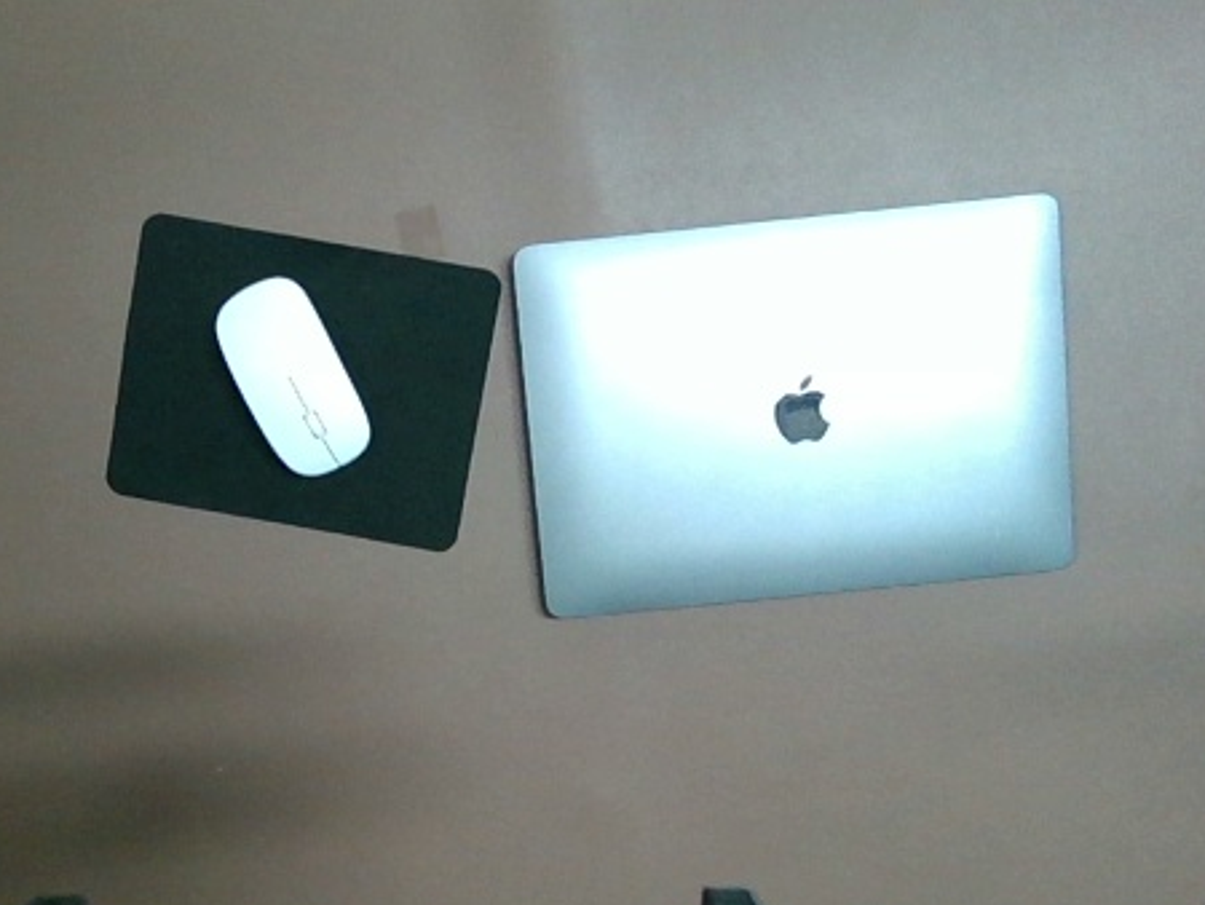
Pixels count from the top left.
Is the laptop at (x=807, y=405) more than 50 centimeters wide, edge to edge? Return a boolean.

false

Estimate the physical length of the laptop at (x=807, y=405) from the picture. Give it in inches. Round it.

~12 inches

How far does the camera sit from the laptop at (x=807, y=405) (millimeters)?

~582 millimeters

